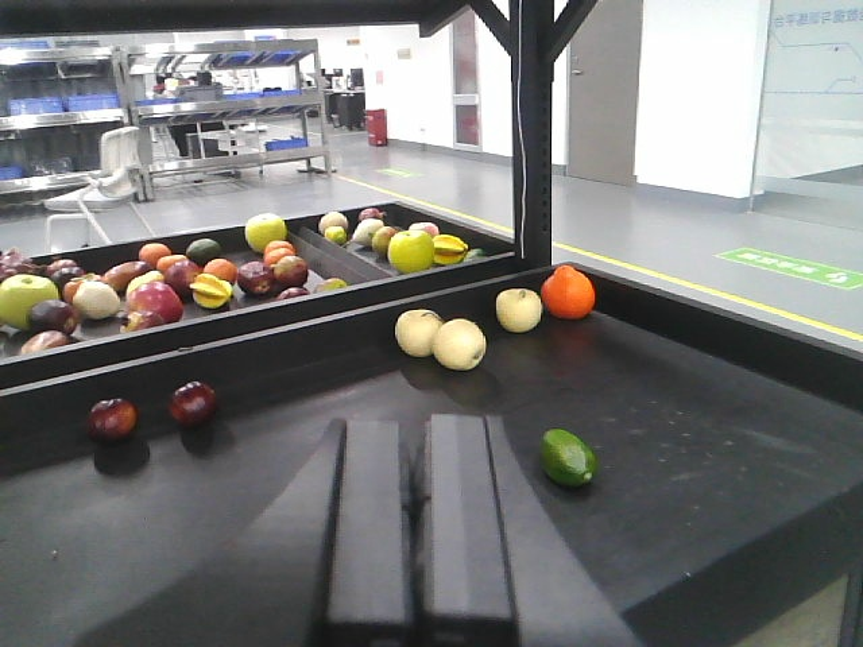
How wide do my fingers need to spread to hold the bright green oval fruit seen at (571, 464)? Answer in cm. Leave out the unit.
5.9
